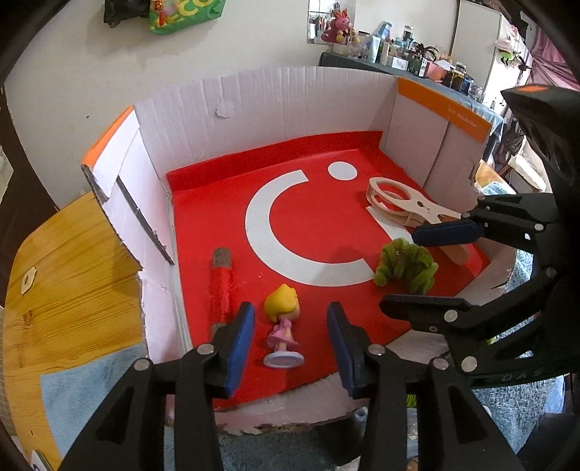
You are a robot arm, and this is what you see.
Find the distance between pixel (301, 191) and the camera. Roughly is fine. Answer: Roughly 21 centimeters.
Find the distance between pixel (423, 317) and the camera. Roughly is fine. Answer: Roughly 11 centimeters.
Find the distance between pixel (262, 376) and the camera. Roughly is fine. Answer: Roughly 12 centimeters.
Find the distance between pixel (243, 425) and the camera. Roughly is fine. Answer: Roughly 7 centimeters.
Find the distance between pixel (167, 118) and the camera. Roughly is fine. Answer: Roughly 15 centimeters.
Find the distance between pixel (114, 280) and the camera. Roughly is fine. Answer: Roughly 16 centimeters.
